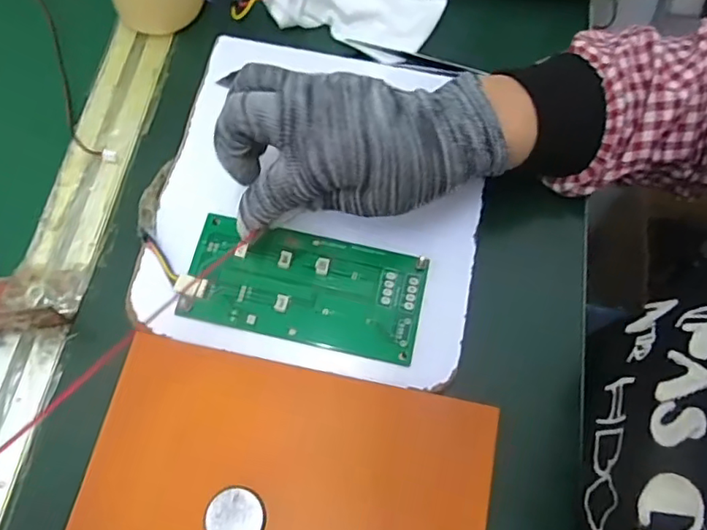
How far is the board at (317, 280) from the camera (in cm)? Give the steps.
Endpoints: (190, 263), (421, 312)
Actual span ≈ 13.5 cm
Span in pixels = √((421 − 190)² + (312 − 263)²) = 236 px
Focal length ≈ 570 px
Distance from the camera = focal length × actual span ÷ span in pixels = 570 × 13.5 ÷ 236 = 32.6 cm
